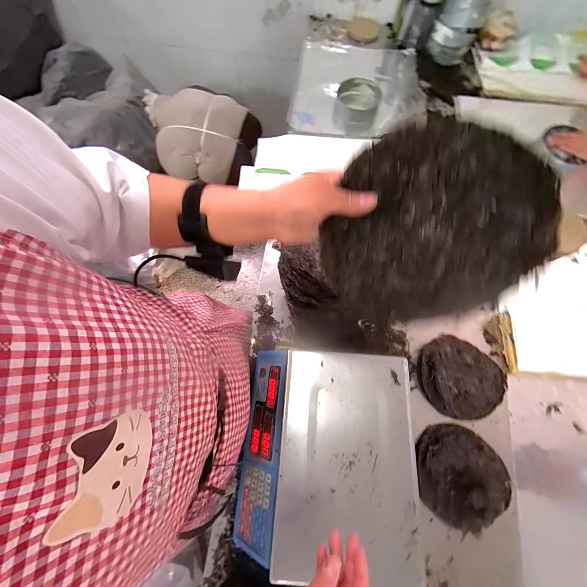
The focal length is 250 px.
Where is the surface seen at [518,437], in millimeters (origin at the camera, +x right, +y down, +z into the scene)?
(549, 351, 604)

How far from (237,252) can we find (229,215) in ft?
4.17

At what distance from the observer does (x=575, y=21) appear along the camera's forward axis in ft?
3.48

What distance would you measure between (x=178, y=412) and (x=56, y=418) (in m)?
0.10

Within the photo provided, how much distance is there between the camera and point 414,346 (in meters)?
0.67

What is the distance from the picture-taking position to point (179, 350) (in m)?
0.23

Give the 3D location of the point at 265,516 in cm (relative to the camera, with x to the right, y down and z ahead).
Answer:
(-4.8, 37.6, 41.8)

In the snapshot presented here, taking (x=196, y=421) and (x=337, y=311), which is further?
(x=337, y=311)

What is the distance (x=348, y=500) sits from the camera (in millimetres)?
397

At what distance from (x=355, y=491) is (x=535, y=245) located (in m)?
0.42

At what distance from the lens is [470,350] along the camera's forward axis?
25.64 inches

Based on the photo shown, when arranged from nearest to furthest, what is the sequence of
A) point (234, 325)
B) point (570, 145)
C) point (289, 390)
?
point (289, 390) < point (234, 325) < point (570, 145)

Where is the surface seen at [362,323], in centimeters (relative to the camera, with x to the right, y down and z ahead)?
(19.2, 8.4, 68.4)

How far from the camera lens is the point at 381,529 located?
1.263ft

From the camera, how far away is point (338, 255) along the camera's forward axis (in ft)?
0.90

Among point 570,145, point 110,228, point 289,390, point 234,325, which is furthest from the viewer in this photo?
point 570,145

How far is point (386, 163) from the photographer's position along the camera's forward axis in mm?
227

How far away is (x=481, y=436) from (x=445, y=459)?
0.401 ft

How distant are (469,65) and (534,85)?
300mm

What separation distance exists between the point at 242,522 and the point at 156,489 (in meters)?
0.36

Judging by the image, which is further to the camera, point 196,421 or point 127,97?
point 127,97

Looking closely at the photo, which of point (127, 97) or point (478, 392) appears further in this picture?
point (127, 97)

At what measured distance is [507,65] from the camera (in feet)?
3.39
